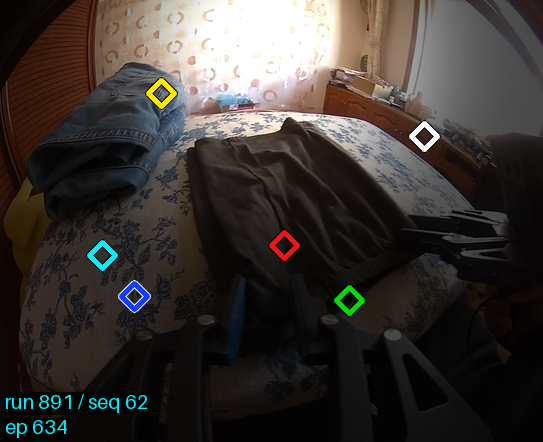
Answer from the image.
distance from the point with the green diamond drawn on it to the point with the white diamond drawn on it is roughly 1506 millimeters
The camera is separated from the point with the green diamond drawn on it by 135 millimeters.
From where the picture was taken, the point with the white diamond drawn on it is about 1042 millimeters away.
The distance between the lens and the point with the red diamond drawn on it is 152 millimeters.
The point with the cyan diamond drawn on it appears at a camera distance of 137 millimeters.
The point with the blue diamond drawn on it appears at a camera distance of 119 millimeters.
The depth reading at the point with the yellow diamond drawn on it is 197 millimeters.
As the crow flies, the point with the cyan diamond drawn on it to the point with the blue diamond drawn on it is 58 millimeters.
